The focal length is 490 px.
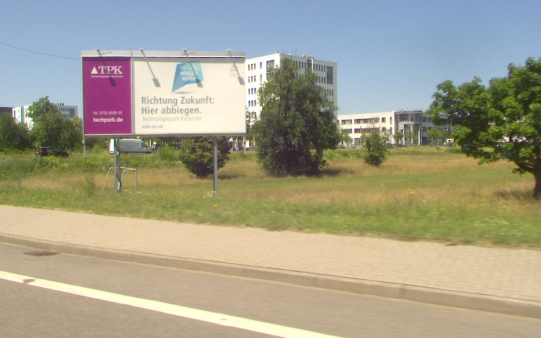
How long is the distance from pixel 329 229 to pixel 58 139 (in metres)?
62.1

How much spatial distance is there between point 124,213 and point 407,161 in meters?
74.9

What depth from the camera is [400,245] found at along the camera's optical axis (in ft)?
24.5

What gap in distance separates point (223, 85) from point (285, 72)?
107 feet

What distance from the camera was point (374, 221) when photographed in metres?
8.87

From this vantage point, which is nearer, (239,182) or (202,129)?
(202,129)

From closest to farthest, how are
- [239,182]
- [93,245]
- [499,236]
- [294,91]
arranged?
[499,236] < [93,245] < [239,182] < [294,91]

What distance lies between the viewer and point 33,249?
320 inches

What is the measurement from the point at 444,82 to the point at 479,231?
60.7ft

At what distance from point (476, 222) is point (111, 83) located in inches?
761

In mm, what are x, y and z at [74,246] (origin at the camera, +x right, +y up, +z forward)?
(-3279, -1242, 8033)

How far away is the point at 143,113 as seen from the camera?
23.9 metres

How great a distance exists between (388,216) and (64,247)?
5755 millimetres

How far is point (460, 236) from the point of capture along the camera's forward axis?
7669mm

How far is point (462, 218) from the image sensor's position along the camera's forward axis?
30.0ft

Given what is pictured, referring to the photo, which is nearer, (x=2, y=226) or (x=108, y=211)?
(x=2, y=226)

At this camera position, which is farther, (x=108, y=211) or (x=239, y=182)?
(x=239, y=182)

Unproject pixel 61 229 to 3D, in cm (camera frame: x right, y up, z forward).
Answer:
(-405, -112, 930)

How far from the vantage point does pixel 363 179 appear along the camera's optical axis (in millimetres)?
54295

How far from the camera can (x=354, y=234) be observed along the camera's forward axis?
27.1ft

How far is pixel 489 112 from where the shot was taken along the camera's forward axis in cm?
2397

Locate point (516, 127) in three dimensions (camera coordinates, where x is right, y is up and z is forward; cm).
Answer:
(1056, 172, 2215)

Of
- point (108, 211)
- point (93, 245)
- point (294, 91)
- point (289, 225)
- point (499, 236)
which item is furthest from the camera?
point (294, 91)
